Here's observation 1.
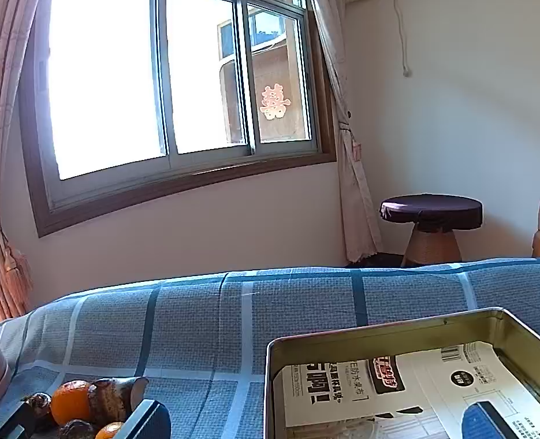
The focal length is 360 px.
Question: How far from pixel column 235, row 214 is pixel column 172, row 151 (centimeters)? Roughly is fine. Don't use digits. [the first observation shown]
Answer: Forty-three centimetres.

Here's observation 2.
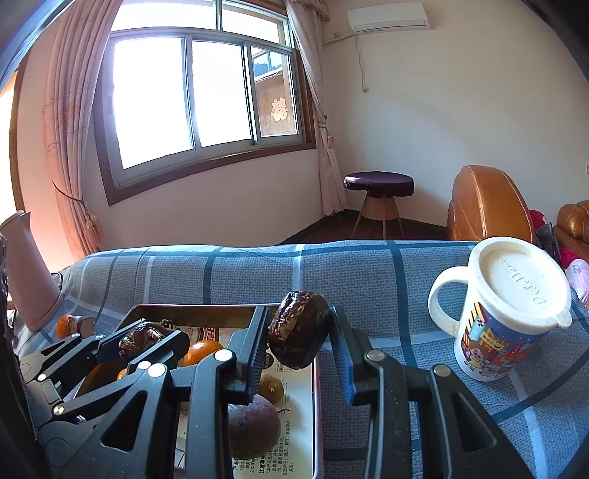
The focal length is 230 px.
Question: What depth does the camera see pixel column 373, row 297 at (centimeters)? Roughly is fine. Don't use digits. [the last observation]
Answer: Twenty-one centimetres.

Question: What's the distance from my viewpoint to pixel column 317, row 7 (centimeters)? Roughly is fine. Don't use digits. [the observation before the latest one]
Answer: Two hundred one centimetres.

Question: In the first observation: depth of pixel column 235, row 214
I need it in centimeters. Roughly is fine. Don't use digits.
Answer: One hundred sixty-eight centimetres.

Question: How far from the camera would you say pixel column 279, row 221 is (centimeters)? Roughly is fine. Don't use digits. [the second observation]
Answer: One hundred eighty-nine centimetres.

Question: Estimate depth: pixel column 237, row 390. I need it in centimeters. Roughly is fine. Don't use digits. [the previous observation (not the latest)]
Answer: Twenty-seven centimetres.

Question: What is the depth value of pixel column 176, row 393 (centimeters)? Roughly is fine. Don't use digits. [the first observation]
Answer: Twenty-seven centimetres.

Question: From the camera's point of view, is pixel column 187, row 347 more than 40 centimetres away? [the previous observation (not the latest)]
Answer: No.

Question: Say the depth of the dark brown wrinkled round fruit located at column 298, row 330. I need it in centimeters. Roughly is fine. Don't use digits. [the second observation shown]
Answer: Ten centimetres.

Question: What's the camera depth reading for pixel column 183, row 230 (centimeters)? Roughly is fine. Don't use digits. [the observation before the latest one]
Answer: One hundred forty-four centimetres.

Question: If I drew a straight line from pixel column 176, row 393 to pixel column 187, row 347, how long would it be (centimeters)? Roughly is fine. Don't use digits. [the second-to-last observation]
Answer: Five centimetres.

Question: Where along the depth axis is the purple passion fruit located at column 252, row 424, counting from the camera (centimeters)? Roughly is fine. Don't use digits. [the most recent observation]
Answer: Ten centimetres.

